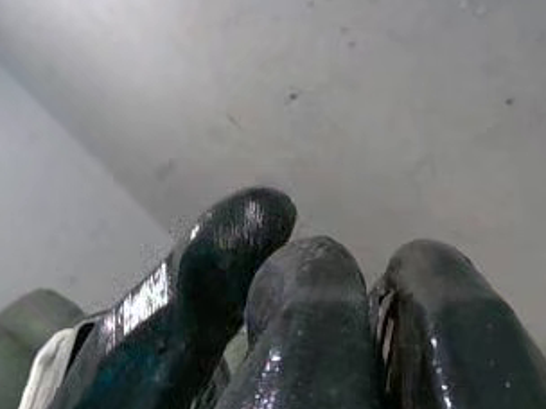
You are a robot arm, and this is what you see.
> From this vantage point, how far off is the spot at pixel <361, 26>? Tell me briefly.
Close to 1.002 m.
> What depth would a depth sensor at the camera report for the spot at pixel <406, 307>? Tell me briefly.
Approximately 0.077 m.
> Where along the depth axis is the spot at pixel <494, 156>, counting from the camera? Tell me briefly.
Estimated at 0.985 m.
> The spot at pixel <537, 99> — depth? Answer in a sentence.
I'd estimate 0.876 m.
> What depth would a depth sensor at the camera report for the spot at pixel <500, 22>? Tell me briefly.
About 0.845 m.
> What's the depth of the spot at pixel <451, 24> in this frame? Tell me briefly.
Approximately 0.894 m.
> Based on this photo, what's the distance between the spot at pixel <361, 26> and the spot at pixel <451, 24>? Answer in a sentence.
It comes to 0.148 m.
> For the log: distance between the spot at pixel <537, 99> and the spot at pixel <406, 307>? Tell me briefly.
0.870 m or so.
